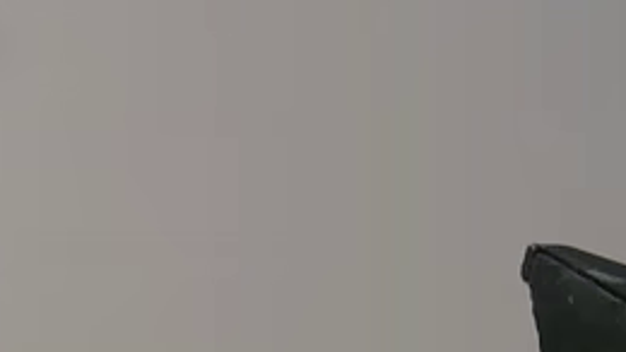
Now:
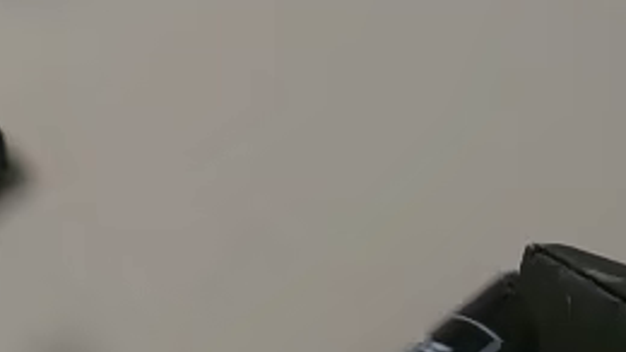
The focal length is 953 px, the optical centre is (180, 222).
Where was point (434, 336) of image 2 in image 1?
out of view
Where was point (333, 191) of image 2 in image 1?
out of view
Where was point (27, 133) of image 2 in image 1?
out of view
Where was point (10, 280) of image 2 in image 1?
out of view
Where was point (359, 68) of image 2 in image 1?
out of view
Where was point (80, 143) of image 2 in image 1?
out of view
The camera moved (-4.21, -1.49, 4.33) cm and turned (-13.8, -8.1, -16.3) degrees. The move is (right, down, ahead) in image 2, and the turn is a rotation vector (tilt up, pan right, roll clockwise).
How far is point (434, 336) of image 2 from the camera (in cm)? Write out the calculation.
In image 1: out of view, so can't triangulate
Estimated depth ≈ 15.5 cm
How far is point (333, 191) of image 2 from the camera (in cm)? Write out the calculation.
In image 1: out of view, so can't triangulate
Estimated depth ≈ 17.5 cm
